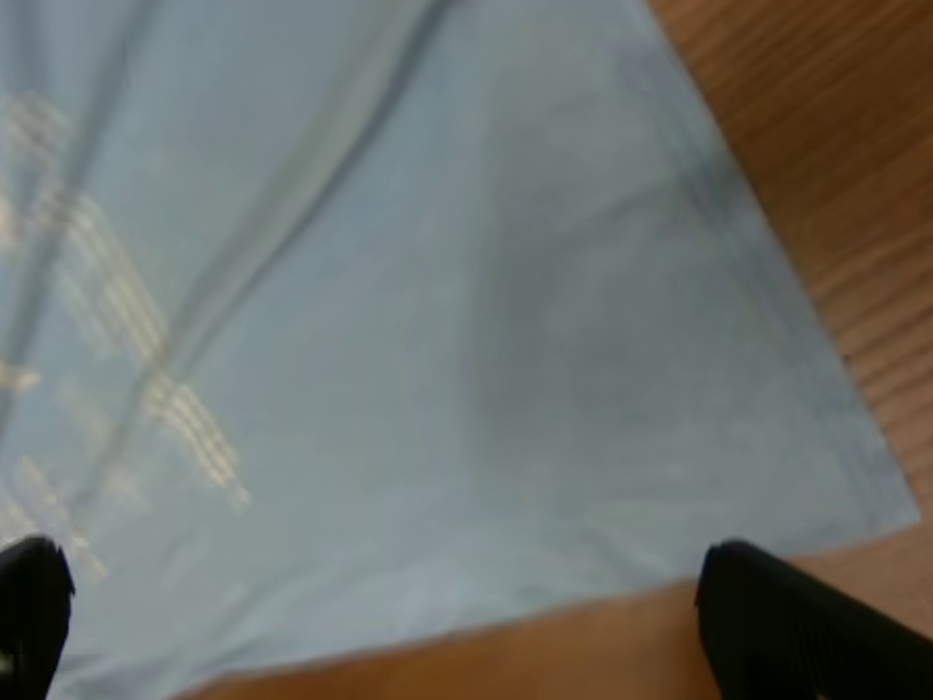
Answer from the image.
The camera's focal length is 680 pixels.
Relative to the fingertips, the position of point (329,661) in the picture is lower.
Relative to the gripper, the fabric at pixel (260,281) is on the left.
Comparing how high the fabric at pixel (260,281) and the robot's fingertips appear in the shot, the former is higher.
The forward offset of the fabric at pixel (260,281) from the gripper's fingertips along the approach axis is 7.5 inches.
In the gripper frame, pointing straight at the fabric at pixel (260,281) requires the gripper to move down.
